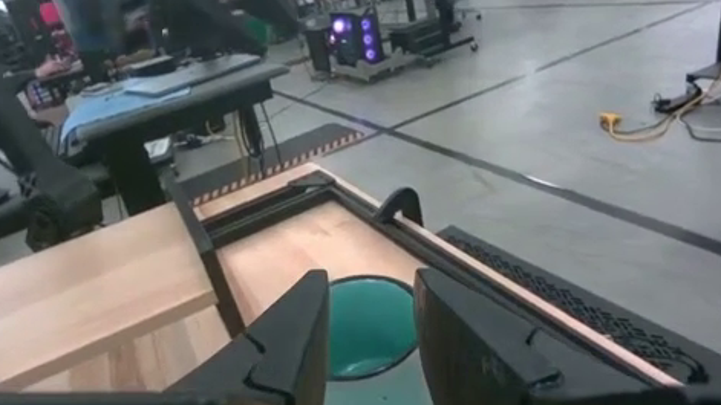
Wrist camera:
Distance from camera: which is greater, the surface at x=384, y=379 or the surface at x=234, y=260? Answer in a sentence.
Given the surface at x=384, y=379 and the surface at x=234, y=260, the farther one from the lens is the surface at x=234, y=260.
Distance from camera: which is greater, the surface at x=115, y=385 or the surface at x=411, y=156? Answer in a sentence.
Given the surface at x=115, y=385 and the surface at x=411, y=156, the farther one from the lens is the surface at x=411, y=156.
Distance from camera: which is greater, the surface at x=349, y=326 or the surface at x=565, y=211? Answer in a sentence.
Given the surface at x=349, y=326 and the surface at x=565, y=211, the farther one from the lens is the surface at x=565, y=211.
Determine whether the surface at x=711, y=225 is positioned at a distance of less than 30 in from the camera.
no
Tell me how far it is between the surface at x=234, y=260 and the surface at x=565, y=211. Give it in inches. Answer in a sentence.
The segment joining the surface at x=234, y=260 and the surface at x=565, y=211 has a length of 72.1 in.
What's the straight distance from the surface at x=349, y=326 over to the surface at x=384, y=379 in inches? Answer in a sentence.
The surface at x=349, y=326 and the surface at x=384, y=379 sit about 3.9 in from each other.
